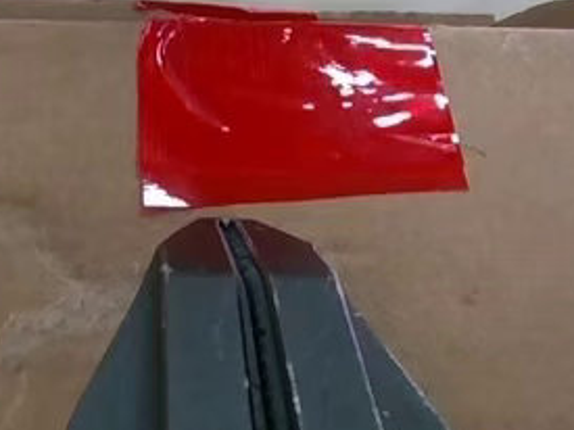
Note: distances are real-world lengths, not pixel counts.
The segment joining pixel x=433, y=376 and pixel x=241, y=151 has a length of 39 mm.
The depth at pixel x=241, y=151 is 116 mm.
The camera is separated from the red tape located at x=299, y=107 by 123 mm.
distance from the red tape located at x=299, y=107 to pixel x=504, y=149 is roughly 31 mm
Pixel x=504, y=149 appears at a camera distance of 127 mm.
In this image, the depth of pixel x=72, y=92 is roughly 115 mm.
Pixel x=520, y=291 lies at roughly 112 mm from the camera.
